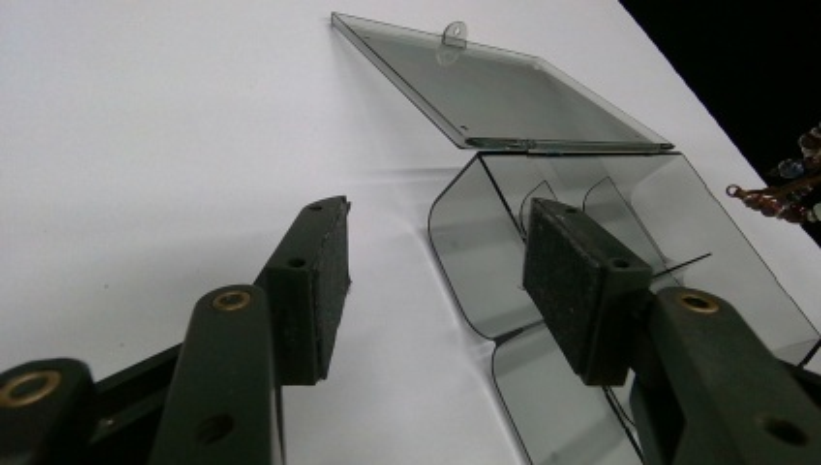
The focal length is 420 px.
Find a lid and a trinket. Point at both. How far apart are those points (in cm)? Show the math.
Lid: pixel (502, 92), depth: about 23.5 cm
Trinket: pixel (779, 194), depth: about 21.5 cm
Offset across the image: about 15.1 cm
Depth offset = 23.5 - 21.5 = 2.0 cm
Straight-line distance = sqrt(offset across the image^2 + depth offset^2) = sqrt(15.1^2 + 2.0^2) = 15.2 cm
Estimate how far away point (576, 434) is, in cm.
13.1
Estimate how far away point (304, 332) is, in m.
0.076
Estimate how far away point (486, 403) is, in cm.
15.4
